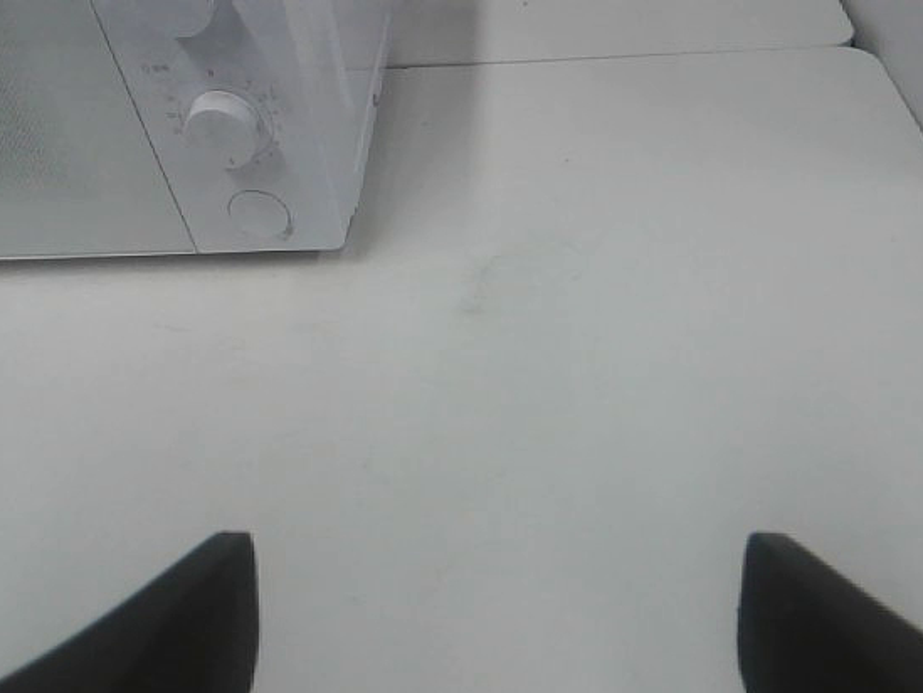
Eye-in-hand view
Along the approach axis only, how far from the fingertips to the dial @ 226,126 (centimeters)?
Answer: About 35.7 cm, forward only.
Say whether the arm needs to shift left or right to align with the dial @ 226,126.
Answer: I'm going with left.
